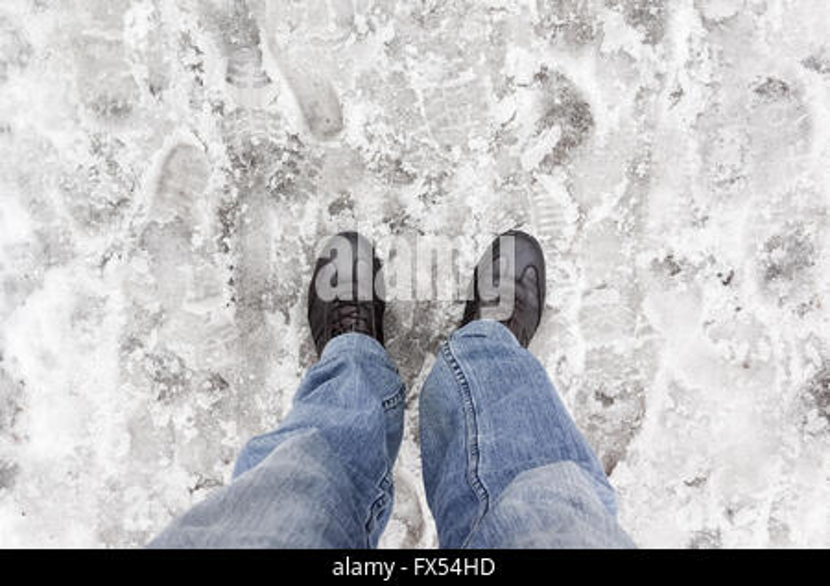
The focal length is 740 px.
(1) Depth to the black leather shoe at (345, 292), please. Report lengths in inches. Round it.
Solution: The depth is 42 in.
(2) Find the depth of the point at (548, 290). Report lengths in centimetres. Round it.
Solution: 109 cm from the camera.
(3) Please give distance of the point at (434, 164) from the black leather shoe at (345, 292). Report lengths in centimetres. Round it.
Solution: Close to 22 cm.
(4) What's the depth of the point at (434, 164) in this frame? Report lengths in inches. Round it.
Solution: Its depth is about 42 in.
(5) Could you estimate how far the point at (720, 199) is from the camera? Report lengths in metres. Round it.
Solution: About 1.06 m from the camera.
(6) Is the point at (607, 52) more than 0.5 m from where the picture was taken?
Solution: yes
